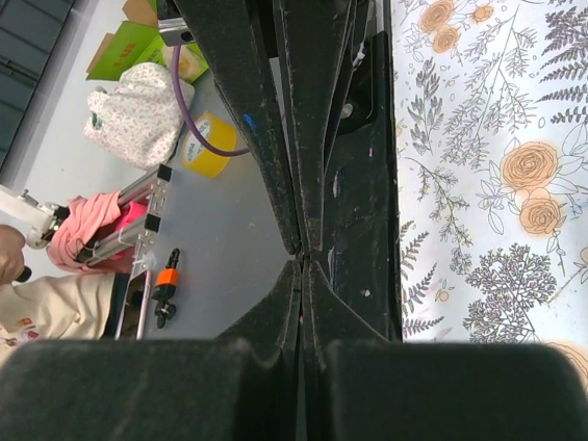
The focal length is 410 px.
In camera coordinates, pixel [285, 293] has a depth of 4.2 inches.
Pixel [440, 112] and pixel [371, 257] sit about 5.9 inches from each other.
The vector from pixel [65, 263] to pixel [211, 4] has a length of 40.4 inches.
The photo places pixel [75, 216] at a depth of 36.6 inches.
The depth at pixel [445, 130] is 14.3 inches.
